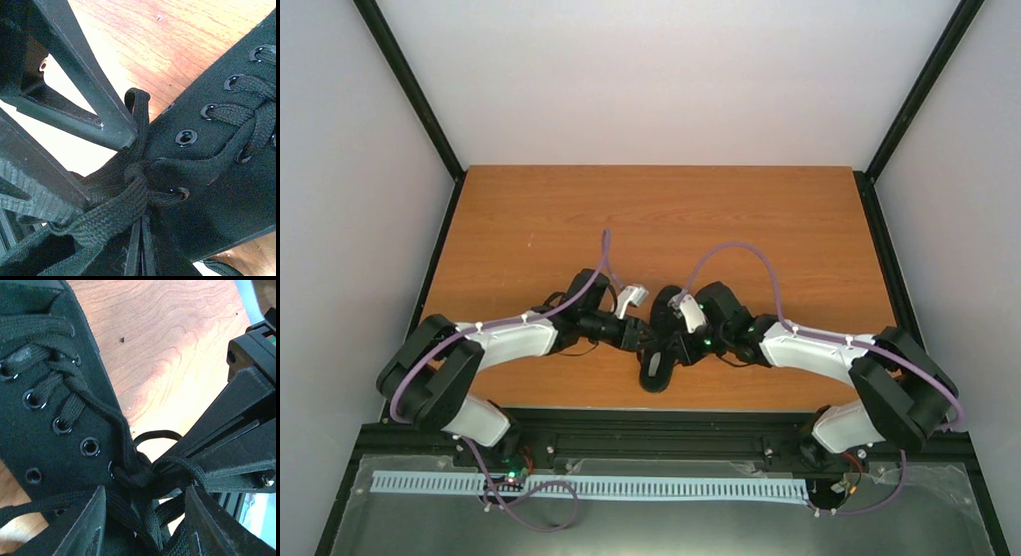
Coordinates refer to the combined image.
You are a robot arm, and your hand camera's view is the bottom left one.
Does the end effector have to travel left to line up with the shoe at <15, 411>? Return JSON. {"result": true}
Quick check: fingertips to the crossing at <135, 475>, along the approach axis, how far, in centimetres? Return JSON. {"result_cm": 1.2}
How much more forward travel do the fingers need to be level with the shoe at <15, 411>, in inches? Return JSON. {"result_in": 0.6}
